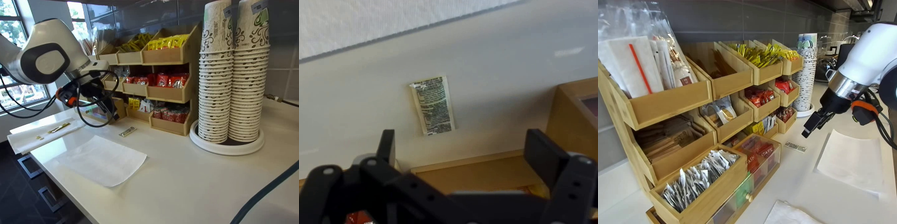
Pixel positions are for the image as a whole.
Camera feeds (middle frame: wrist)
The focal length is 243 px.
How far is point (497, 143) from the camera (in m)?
0.312
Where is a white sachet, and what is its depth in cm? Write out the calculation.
Location: (433, 106)
Edge pixels: (417, 110), (450, 102)
Size in pixels = √((450 - 417)² + (110 - 102)²) = 34 px
Physical size ≈ 3.6 cm
Distance from the camera = focal length · physical size / size in pixels = 243 · 3.6 / 34 = 25.7 cm
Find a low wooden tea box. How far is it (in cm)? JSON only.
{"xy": [570, 128], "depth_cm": 24.3}
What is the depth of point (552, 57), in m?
0.228
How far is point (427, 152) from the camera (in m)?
0.316
